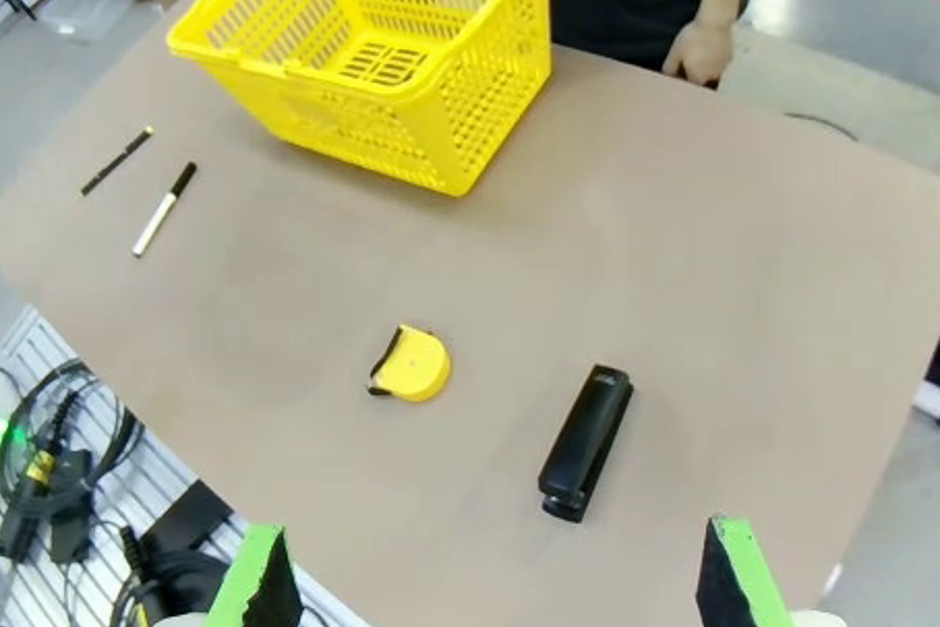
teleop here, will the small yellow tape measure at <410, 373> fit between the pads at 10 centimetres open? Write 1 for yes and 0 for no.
1

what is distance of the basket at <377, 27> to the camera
88.8 centimetres

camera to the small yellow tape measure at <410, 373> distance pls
62.3 centimetres

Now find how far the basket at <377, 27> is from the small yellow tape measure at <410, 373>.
48.7 centimetres

